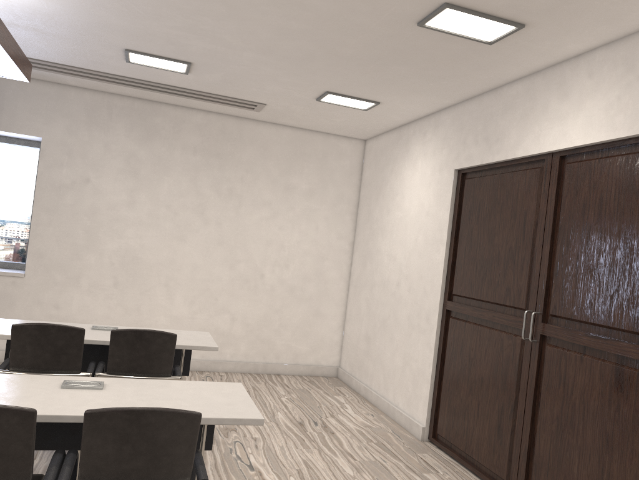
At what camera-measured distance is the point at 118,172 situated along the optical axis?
5986 mm

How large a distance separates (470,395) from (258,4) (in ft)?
10.4

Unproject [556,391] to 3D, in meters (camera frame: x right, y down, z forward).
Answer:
(1.46, 0.93, 3.41)

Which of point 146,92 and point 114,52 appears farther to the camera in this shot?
point 146,92

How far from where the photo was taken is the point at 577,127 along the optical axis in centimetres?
344

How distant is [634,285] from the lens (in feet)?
9.75

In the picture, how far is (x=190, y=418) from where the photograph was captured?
1878 millimetres

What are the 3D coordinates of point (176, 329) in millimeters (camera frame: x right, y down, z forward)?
(-1605, 994, 6203)

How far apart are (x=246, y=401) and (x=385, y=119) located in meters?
3.86

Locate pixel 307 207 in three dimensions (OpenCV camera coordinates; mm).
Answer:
(-146, -388, 6639)

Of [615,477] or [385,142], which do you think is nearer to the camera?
[615,477]

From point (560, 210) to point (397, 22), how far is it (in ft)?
5.19

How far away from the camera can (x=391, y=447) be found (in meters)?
4.47

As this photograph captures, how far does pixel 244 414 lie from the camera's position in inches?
93.0

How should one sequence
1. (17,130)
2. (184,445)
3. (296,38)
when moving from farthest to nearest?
(17,130) > (296,38) > (184,445)

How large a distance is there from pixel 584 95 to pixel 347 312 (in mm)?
3992

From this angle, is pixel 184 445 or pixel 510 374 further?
pixel 510 374

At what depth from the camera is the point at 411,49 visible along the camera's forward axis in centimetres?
372

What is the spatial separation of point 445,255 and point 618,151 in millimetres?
1809

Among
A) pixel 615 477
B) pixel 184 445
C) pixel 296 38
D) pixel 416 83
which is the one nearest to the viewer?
pixel 184 445

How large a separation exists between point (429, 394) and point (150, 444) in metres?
3.31

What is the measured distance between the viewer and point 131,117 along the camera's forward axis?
6.02m

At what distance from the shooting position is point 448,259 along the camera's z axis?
476 centimetres
